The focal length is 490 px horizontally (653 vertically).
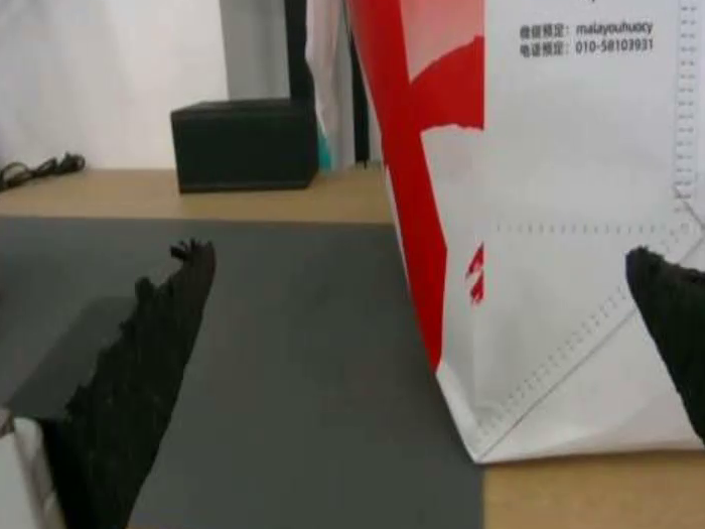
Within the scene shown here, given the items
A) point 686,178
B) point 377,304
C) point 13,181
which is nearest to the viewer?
point 686,178

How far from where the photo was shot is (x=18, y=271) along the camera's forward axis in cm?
54.4

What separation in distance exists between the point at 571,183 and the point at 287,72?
0.936 meters

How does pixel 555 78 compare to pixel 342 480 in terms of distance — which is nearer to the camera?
pixel 555 78

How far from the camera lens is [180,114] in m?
0.736

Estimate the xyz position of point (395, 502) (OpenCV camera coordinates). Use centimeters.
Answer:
(2.2, 8.9, 24.5)

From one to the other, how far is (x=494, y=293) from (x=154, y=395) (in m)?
0.178

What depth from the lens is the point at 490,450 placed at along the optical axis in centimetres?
25.3

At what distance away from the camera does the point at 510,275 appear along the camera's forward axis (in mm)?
232

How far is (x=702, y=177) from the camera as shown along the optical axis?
20.9 centimetres

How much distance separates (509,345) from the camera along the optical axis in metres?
0.240

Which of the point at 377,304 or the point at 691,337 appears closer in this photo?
the point at 691,337

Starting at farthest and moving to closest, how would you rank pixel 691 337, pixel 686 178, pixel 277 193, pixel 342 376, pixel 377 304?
pixel 277 193 > pixel 377 304 > pixel 342 376 > pixel 686 178 > pixel 691 337

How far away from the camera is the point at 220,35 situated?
854mm

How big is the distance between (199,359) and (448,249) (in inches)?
8.32

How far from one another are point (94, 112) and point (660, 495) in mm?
1011

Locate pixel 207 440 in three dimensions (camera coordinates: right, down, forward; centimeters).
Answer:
(-8.5, 7.8, 29.6)

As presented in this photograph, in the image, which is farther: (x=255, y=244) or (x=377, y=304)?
(x=255, y=244)

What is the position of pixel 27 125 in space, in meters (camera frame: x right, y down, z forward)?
(-0.642, -0.207, 0.999)

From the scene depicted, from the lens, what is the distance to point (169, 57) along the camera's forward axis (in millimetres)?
887

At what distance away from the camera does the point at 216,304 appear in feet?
1.461

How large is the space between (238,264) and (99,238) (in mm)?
215
